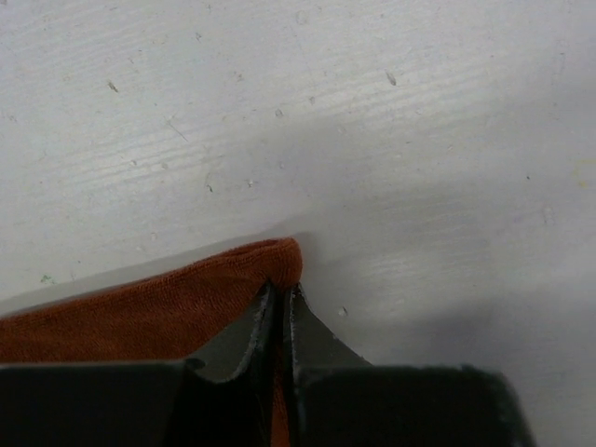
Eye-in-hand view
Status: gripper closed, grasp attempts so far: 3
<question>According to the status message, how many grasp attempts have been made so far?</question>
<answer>3 attempts</answer>
<question>Depth-wise, which is further back, point x=350, y=24 or point x=244, y=340?</question>
<answer>point x=350, y=24</answer>
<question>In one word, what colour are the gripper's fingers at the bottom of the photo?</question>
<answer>Black</answer>
<question>How far does point x=406, y=250 lie from the point of view of this shot (centimeters)?</question>
<answer>14.8</answer>
<question>How far is point x=164, y=99 from where the picture was taken (centimeters)?</question>
<answer>14.1</answer>
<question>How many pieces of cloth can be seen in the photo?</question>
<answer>One piece</answer>
<question>Which is farther away in this picture, the towel @ x=169, y=302 or point x=318, y=343?</question>
<answer>towel @ x=169, y=302</answer>
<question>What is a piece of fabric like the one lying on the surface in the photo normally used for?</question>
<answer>It is normally used for wiping or drying things.</answer>
